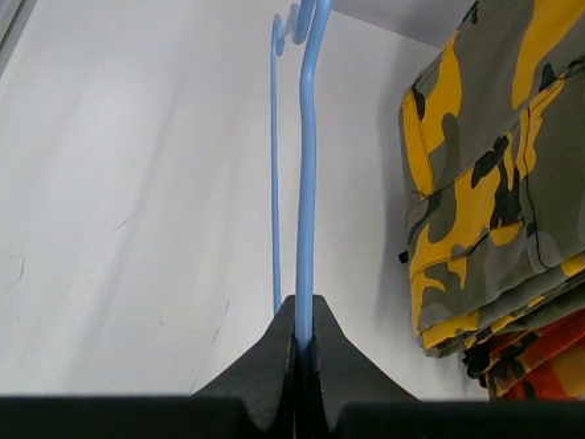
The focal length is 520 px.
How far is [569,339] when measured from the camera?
339 millimetres

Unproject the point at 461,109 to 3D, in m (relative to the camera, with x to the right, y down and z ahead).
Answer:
(0.137, -0.090, 0.420)

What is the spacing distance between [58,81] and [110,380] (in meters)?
0.283

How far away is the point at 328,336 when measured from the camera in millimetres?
110

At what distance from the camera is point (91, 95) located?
499 millimetres

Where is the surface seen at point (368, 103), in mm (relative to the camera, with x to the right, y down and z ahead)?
(84, -127, 572)

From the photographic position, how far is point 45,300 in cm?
41.5

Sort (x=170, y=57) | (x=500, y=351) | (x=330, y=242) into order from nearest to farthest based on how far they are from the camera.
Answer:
(x=500, y=351) < (x=330, y=242) < (x=170, y=57)

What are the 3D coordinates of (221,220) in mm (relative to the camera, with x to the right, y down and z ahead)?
(-64, 1, 475)

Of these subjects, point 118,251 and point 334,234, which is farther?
point 334,234

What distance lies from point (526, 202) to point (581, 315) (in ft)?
0.346

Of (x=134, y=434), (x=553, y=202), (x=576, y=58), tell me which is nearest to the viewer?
(x=134, y=434)

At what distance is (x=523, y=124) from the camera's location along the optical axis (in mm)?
319

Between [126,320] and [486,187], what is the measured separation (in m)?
0.297

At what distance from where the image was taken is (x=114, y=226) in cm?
45.1

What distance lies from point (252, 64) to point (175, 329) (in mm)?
291

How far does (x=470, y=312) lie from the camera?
1.090ft

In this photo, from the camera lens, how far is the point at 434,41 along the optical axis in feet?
2.093

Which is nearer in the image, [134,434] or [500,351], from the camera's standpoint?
[134,434]

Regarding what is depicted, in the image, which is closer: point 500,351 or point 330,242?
point 500,351

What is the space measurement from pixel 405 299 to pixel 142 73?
1.111 feet

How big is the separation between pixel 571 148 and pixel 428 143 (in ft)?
0.612

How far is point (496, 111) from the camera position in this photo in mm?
374
